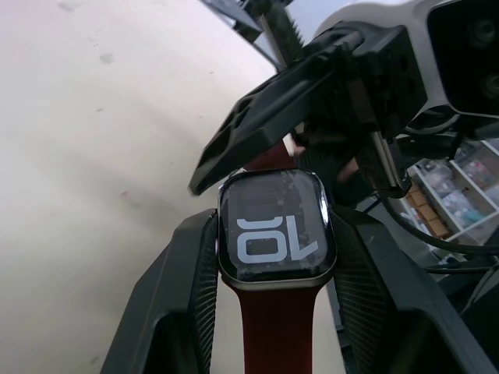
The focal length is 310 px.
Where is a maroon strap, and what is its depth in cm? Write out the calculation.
Location: (277, 317)
Endpoints: (243, 332), (311, 330)
Apparent span = √((311 - 243)² + (332 - 330)²) = 68 px
Actual span ≈ 1.9 cm
Depth = focal length · actual span / apparent span = 310 · 1.9 / 68 = 8.7 cm
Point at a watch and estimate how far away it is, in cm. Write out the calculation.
Location: (276, 235)
Endpoints: (221, 271), (331, 271)
Apparent span = 331 - 221 = 110 px
Actual span ≈ 2.9 cm
Depth = focal length · actual span / apparent span = 310 · 2.9 / 110 = 8.2 cm
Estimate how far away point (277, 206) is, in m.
0.09
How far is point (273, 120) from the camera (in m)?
0.10
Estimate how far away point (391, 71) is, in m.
0.11
